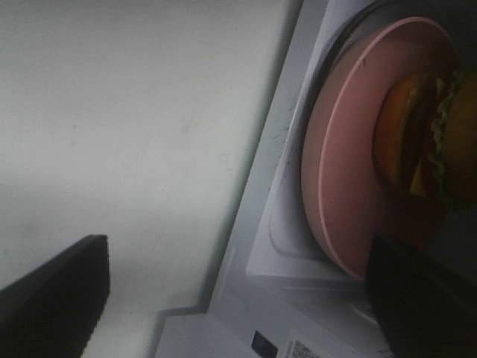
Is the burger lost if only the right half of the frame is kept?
no
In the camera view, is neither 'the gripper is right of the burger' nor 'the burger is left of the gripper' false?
no
